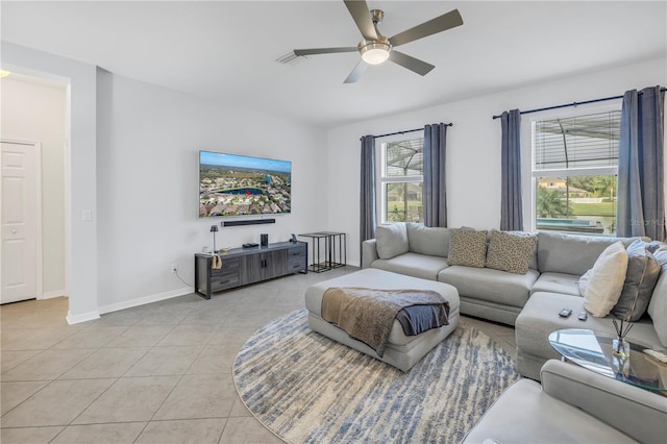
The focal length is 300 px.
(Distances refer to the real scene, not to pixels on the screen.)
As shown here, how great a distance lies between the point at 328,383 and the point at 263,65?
3.10 meters

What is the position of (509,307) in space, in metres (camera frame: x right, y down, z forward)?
(1.77, 0.87, 3.02)

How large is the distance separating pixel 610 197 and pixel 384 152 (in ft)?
10.5

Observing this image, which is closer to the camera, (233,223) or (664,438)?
(664,438)

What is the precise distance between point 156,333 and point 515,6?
13.7 ft

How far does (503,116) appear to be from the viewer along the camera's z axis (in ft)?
12.9

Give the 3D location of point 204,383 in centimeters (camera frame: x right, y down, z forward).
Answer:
(-92, 115, 214)

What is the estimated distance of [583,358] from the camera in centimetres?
151

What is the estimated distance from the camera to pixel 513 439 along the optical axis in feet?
3.52

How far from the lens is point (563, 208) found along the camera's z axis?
3.82 metres

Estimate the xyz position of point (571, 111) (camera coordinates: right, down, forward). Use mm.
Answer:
(2873, -1339, 3611)

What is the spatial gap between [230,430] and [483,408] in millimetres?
1520

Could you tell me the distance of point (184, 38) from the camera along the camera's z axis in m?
2.68

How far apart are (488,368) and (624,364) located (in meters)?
0.99

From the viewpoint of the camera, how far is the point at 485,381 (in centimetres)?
213

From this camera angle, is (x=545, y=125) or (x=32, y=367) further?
(x=545, y=125)

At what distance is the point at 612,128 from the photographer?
3.48m

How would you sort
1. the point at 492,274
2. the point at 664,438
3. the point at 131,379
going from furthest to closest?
1. the point at 492,274
2. the point at 131,379
3. the point at 664,438

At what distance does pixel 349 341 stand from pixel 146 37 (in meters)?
3.23

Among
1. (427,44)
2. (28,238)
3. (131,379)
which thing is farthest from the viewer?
(28,238)

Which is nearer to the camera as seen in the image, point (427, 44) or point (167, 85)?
point (427, 44)

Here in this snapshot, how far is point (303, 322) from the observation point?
316 centimetres

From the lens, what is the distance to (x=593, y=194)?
3.62 metres
